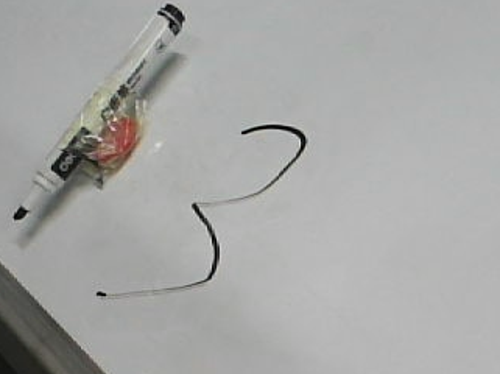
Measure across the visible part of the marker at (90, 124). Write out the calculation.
Physical size ≈ 13.7 cm
Edge pixels: (21, 219), (175, 8)
Apparent size = √((175 - 21)² + (219 - 8)²) = 261 px
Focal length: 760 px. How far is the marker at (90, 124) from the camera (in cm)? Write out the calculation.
Distance from the camera = focal length · physical size / apparent size = 760 · 13.7 / 261 = 39.9 cm
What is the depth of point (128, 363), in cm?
33.5
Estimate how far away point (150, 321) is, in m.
0.342
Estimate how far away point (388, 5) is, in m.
0.375
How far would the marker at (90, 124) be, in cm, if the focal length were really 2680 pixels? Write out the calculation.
Distance from the camera = focal length · physical size / apparent size = 2680 · 13.7 / 261 = 140.7 cm
